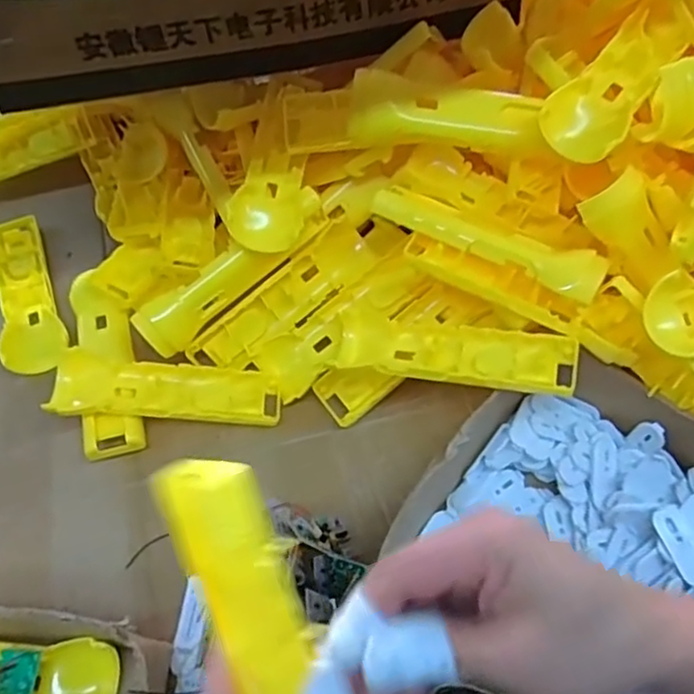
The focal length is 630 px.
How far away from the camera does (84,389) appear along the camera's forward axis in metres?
0.463

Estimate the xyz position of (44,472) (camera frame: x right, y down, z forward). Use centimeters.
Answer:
(-22.1, 9.1, 46.1)

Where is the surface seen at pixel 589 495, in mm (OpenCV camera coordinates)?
(164, 100, 426)

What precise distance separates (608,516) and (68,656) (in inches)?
13.79

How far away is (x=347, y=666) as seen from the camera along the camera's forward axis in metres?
0.224

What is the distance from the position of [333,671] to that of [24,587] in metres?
0.287

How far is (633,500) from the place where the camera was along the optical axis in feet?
1.352

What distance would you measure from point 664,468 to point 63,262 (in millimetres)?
513

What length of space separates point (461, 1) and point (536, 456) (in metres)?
0.338

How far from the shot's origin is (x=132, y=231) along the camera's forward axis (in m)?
0.513

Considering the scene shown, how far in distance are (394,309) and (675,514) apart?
9.17 inches

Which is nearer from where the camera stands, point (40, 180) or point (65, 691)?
point (65, 691)

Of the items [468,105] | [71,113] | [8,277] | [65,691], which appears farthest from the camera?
[71,113]

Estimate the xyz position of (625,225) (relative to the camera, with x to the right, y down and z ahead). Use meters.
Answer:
(0.177, -0.077, 0.401)

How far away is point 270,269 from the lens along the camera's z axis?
47.9 centimetres

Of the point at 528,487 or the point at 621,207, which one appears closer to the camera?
the point at 621,207

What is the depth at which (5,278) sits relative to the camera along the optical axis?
1.766ft

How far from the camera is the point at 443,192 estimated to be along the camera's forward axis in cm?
45.7

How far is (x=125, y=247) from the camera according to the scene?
514 millimetres

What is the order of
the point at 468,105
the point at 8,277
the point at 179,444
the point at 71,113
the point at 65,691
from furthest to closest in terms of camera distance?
the point at 71,113 → the point at 8,277 → the point at 179,444 → the point at 468,105 → the point at 65,691

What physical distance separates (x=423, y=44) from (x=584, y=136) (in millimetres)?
148

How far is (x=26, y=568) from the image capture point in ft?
1.393

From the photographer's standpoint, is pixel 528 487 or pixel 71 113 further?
pixel 71 113
